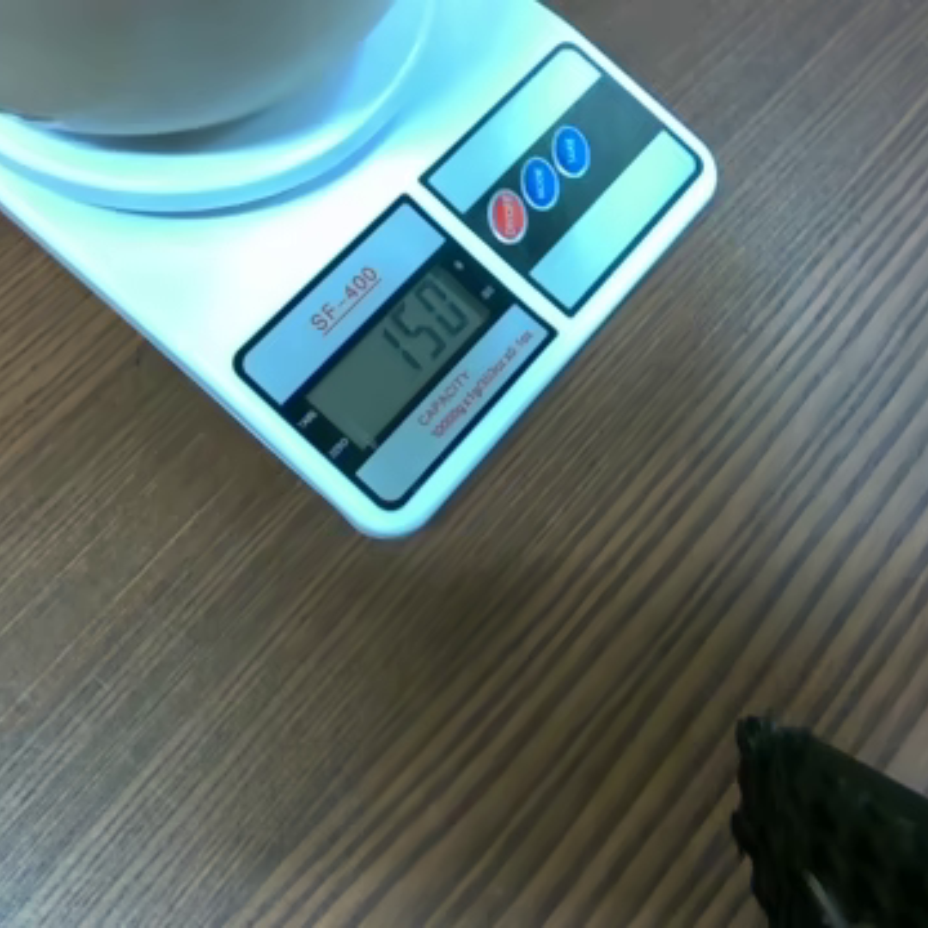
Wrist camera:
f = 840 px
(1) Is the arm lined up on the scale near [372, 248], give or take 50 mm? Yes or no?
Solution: Yes.
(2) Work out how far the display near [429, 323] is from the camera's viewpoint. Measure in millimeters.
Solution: 216 mm.
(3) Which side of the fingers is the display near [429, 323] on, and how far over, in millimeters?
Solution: 16 mm right.
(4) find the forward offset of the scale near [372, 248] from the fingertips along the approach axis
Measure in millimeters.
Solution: 150 mm.
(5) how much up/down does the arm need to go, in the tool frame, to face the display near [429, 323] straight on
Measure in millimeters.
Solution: 10 mm up.
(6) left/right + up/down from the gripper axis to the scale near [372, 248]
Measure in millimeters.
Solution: 2 mm right, then 27 mm up.
